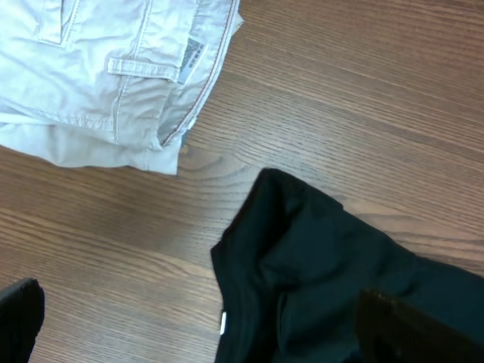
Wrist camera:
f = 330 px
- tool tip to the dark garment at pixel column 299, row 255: 293 mm.
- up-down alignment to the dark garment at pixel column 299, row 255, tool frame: Down 160 mm.
